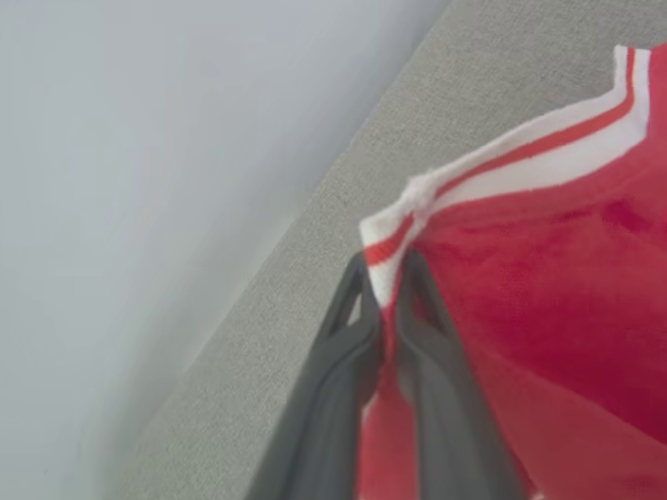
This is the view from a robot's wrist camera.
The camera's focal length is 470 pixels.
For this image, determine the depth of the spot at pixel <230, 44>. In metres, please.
0.410
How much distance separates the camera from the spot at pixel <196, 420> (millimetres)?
354
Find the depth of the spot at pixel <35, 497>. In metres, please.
0.593
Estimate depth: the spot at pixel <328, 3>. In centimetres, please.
44.1
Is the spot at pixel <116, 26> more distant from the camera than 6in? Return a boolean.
true
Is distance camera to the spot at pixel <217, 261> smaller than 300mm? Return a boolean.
false
